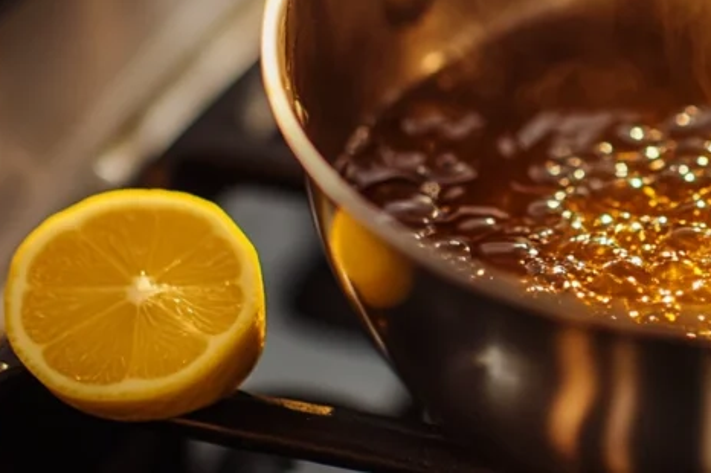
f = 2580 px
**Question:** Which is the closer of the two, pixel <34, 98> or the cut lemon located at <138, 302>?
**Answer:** cut lemon located at <138, 302>

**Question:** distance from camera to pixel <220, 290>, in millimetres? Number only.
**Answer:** 576

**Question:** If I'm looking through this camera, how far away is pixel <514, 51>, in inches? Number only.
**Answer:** 27.9

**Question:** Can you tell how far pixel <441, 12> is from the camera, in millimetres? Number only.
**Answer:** 722

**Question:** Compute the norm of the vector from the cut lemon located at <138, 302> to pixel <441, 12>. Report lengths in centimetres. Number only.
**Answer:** 17.4

